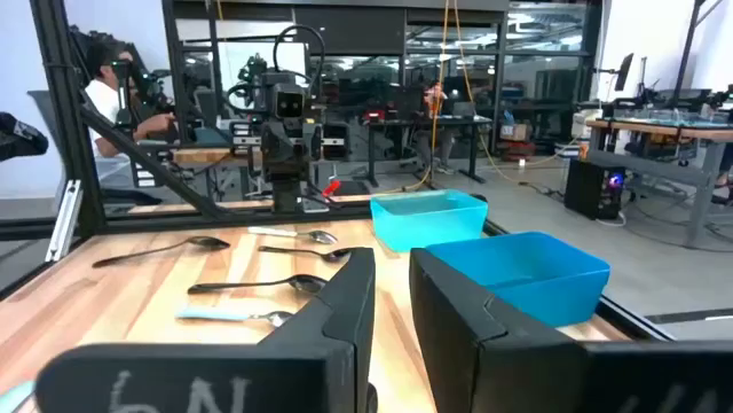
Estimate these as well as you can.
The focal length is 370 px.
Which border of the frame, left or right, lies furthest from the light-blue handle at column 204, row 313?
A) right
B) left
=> A
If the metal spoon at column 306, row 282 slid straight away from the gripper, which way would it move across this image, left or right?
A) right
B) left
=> B
